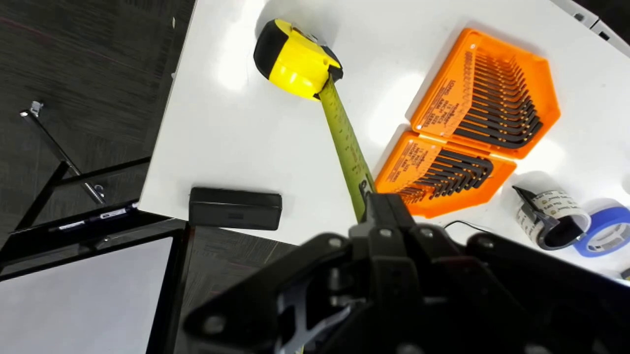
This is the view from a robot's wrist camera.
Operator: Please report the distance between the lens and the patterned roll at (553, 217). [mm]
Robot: I'd say 552 millimetres.
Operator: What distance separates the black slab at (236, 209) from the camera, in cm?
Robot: The black slab at (236, 209) sits about 48.7 centimetres away.
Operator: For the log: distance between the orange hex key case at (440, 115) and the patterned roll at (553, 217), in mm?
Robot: 266 millimetres or so.
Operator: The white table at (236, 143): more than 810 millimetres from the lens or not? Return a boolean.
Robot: False
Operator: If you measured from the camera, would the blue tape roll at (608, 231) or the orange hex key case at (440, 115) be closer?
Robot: The orange hex key case, it seems.
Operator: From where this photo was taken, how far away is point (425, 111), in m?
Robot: 0.449 metres.
